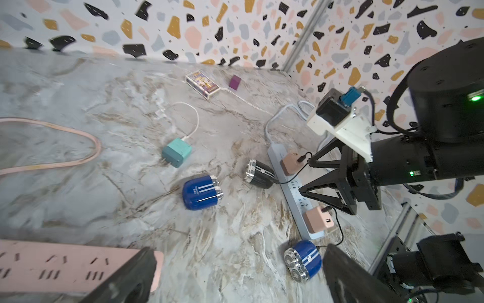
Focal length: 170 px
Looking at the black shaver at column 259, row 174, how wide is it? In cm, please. ~5.1 cm.
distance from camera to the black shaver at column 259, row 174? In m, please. ~0.373 m.
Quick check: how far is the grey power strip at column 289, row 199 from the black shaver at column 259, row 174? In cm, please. ~9.5 cm.
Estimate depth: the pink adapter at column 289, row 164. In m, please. ~0.395 m.
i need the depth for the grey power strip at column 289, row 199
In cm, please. ~39.5 cm.
